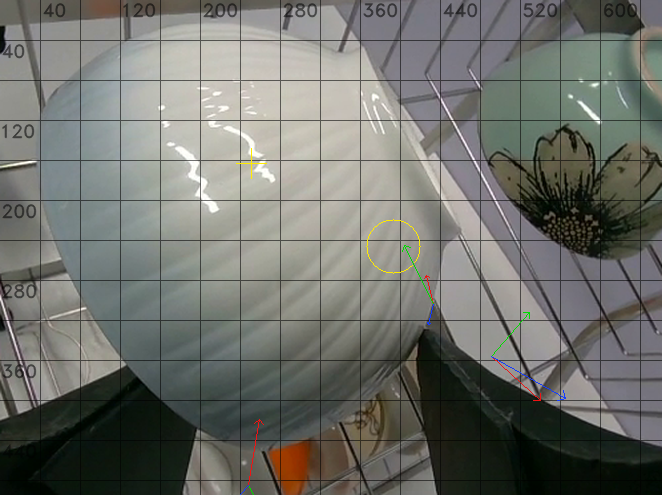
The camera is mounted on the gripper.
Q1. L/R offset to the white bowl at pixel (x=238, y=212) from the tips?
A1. left by 10 millimetres

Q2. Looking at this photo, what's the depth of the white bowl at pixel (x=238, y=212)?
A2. 91 millimetres

